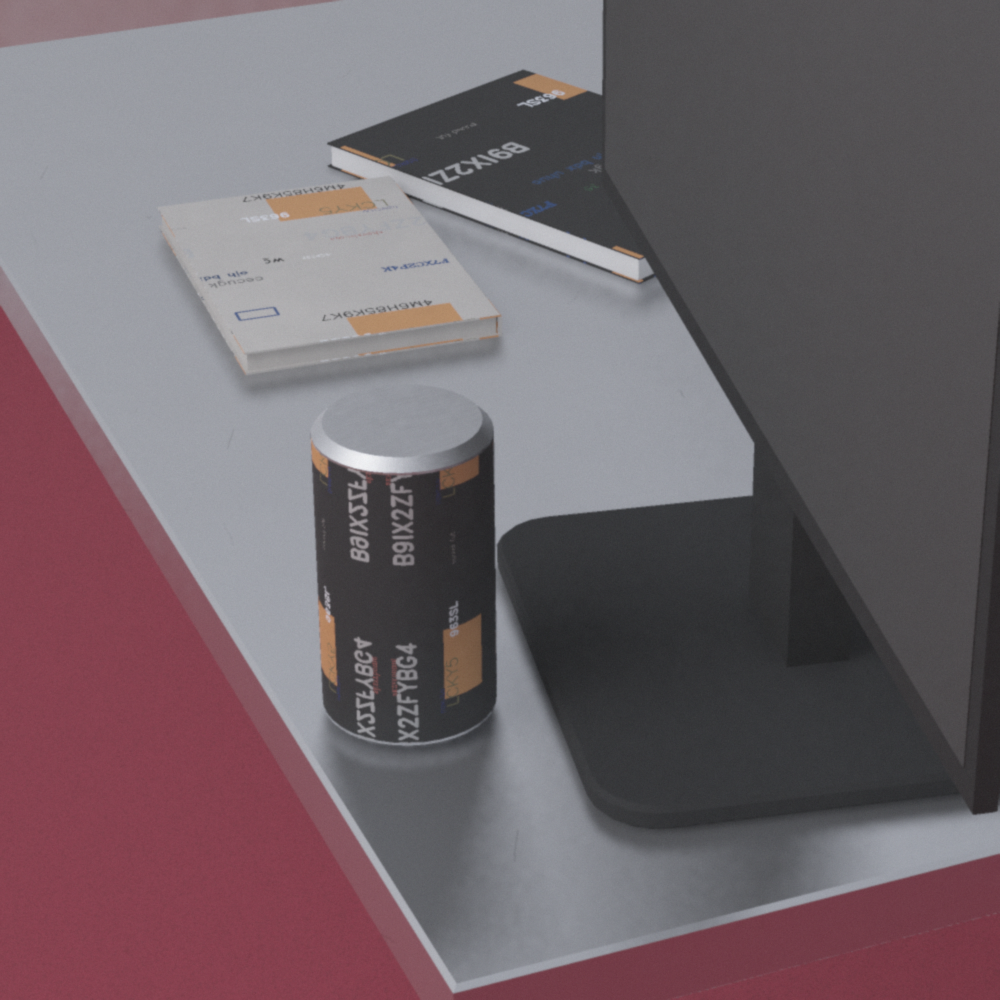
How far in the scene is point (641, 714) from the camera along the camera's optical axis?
110.0 centimetres

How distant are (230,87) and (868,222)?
32.86 inches

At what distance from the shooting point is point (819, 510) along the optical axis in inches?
40.28

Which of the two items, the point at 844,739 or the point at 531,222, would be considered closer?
the point at 844,739

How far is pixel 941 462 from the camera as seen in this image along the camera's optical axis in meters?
0.885

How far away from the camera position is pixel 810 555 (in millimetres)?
1106

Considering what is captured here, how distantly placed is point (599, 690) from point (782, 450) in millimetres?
121

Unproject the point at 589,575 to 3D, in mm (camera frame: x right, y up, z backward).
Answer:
(36, -30, -1191)

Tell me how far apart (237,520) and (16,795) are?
4.599ft

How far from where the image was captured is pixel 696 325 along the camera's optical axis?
1176 mm

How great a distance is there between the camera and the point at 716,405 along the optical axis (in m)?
1.345

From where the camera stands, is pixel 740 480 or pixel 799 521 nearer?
pixel 799 521

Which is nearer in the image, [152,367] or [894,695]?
[894,695]

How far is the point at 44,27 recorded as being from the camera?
3577mm

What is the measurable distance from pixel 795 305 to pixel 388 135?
2.006ft

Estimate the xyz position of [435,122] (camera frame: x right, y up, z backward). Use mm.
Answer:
(-35, 206, -1618)

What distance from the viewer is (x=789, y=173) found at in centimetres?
101.8
